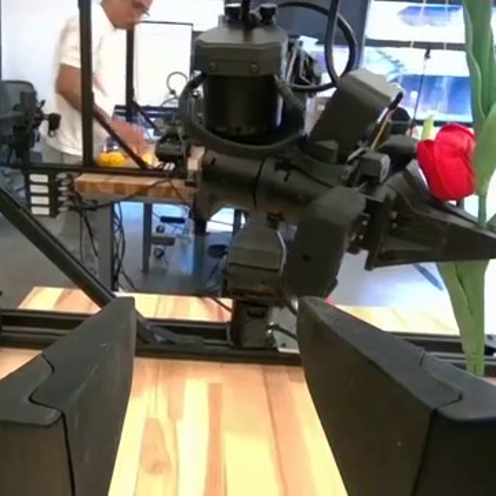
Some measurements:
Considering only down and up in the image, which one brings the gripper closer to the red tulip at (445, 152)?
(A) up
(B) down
(A) up
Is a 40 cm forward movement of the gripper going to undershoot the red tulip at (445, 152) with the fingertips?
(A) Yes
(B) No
(B) No
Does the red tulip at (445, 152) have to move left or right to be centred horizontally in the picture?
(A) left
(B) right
(A) left
